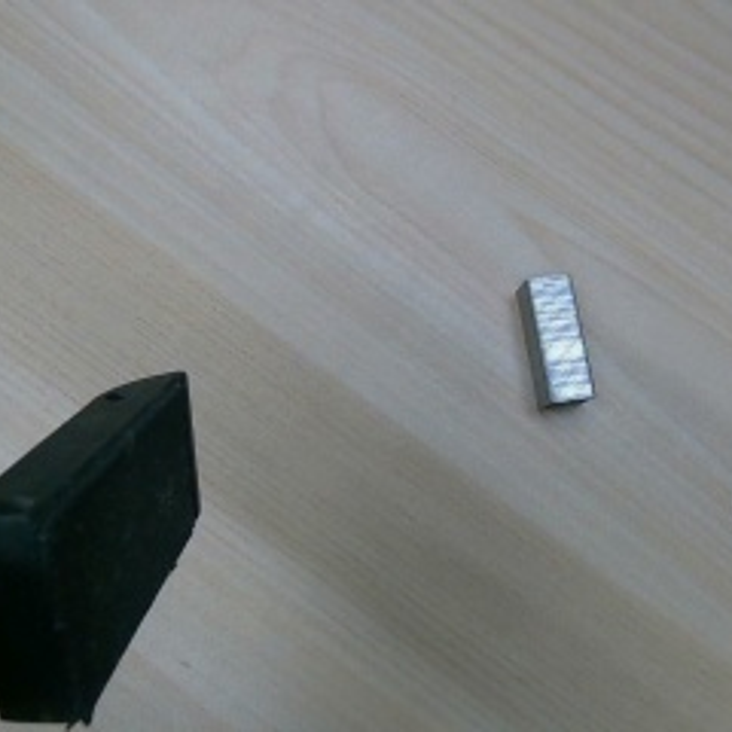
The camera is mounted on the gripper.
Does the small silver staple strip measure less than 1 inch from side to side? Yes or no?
yes
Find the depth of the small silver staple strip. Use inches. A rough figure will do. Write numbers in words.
seven inches
